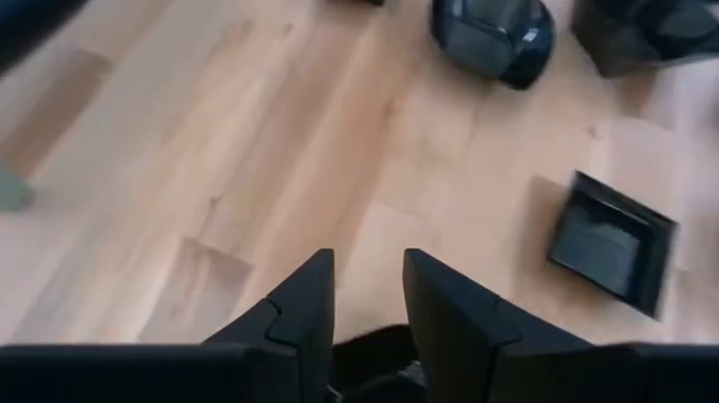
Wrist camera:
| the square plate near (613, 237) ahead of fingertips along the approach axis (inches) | 4.0 |
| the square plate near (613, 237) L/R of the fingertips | right |
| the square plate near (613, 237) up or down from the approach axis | down |
